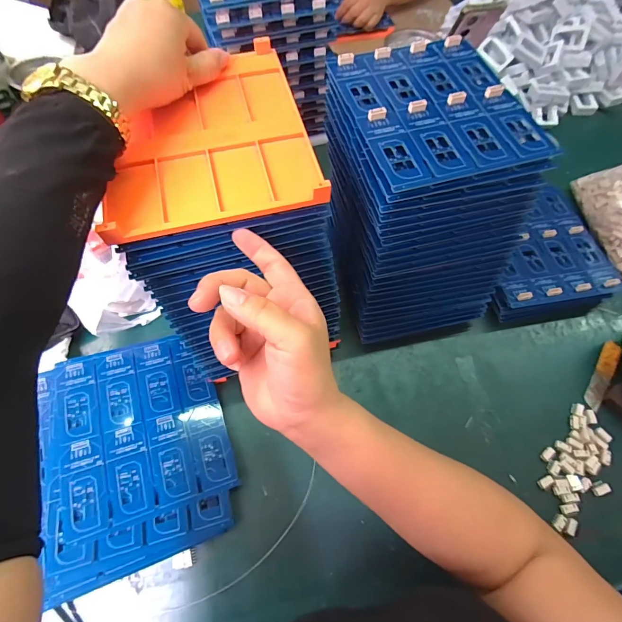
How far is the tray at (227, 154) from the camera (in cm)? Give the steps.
Endpoints: (96, 229), (310, 141)
Physical size ≈ 19.2 cm
Size in pixels = sqrt((310 - 96)^2 + (229 - 141)^2) = 231 px
Focal length ≈ 360 px
Depth = focal length * physical size / size in pixels = 360 * 19.2 / 231 = 29.9 cm
